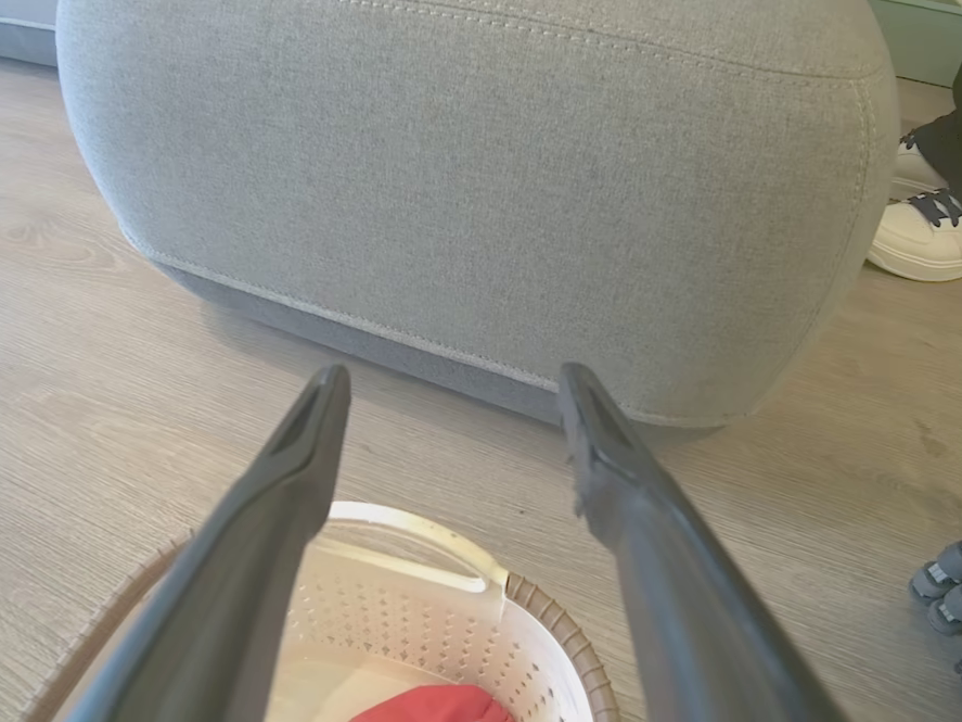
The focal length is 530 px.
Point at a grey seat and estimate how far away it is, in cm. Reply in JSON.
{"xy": [474, 181], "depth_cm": 29.6}
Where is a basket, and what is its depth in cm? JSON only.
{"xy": [430, 533], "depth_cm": 23.9}
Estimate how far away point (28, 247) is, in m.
0.64
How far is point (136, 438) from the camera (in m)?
0.46
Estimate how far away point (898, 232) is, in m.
0.67
